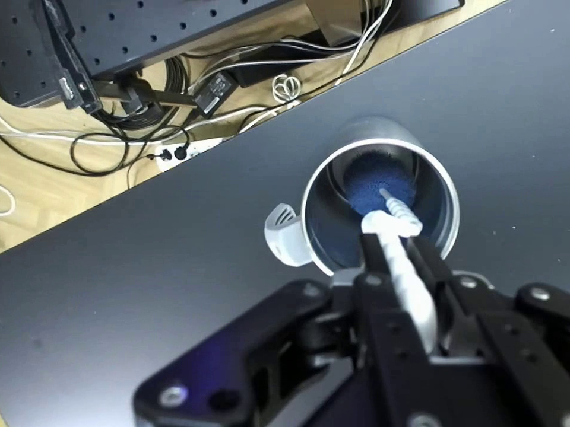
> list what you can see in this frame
A metal cup with a handle, a white stick-like object held in a black gripper, a dark tabletop, a black perforated board, cables and a white power strip on a wood-look floor.
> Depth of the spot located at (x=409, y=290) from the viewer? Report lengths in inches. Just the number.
5.1
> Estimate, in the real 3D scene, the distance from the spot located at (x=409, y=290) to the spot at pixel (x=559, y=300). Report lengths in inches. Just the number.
1.6
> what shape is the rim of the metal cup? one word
Round
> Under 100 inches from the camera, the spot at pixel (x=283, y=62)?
yep
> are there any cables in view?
Yes, several cables
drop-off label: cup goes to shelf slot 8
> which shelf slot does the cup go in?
The cup goes in shelf slot 8.
